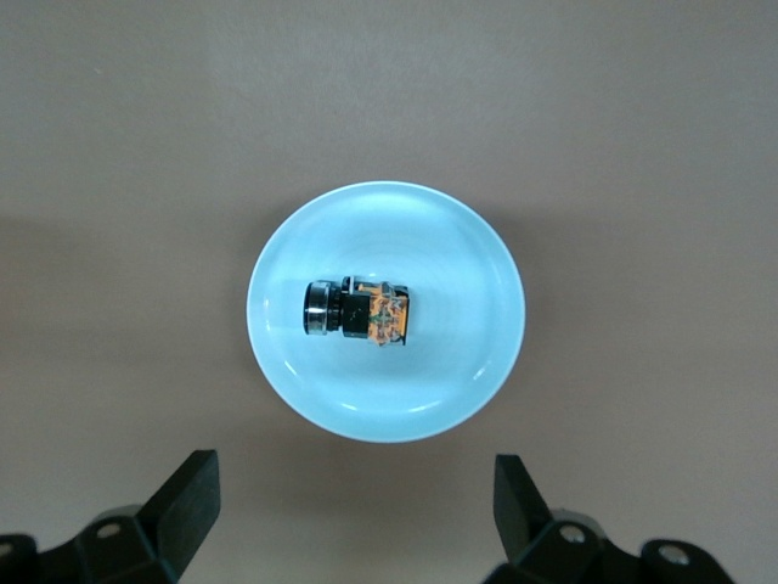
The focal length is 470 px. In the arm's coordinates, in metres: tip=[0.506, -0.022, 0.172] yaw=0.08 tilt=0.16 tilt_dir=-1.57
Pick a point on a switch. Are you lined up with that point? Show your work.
Switch: at (355, 310)
Going straight down, the gripper lands at: (375, 325)
Gap right in the picture: about -0.012 m
Gap up in the picture: about 0.010 m
Picture right, in the arm's axes = (cos(yaw), sin(yaw)) = (cos(0.08), sin(0.08)) = (0.997, 0.080)
Picture up, in the arm's axes = (-sin(yaw), cos(yaw)) = (-0.080, 0.997)
Move = gap right * picture right + gap up * picture up = -0.012 * (0.997, 0.080) + 0.010 * (-0.080, 0.997) = (-0.013, 0.009) m
New position = tip + move = (0.506, -0.022) + (-0.013, 0.009) = (0.493, -0.013) m
Length of the move = sqrt((-0.013)^2 + 0.009^2) = 0.016 m
Lined up (within 0.02 m)? 0.016 < 0.02, so yes
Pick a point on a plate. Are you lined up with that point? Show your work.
Plate: at (462, 366)
Going straight down, the gripper lands at: (375, 325)
Gap right in the picture: about 0.060 m
Gap up in the picture: about -0.039 m
Picture right, in the arm's axes = (cos(yaw), sin(yaw)) = (cos(0.08), sin(0.08)) = (0.997, 0.080)
Picture up, in the arm's axes = (-sin(yaw), cos(yaw)) = (-0.080, 0.997)
Move = gap right * picture right + gap up * picture up = 0.060 * (0.997, 0.080) + (-0.039) * (-0.080, 0.997) = (0.063, -0.034) m
New position = tip + move = (0.506, -0.022) + (0.063, -0.034) = (0.569, -0.056) m
Length of the move = sqrt(0.063^2 + (-0.034)^2) = 0.072 m
Lined up (within 0.02 m)? 0.072 >= 0.02, so no
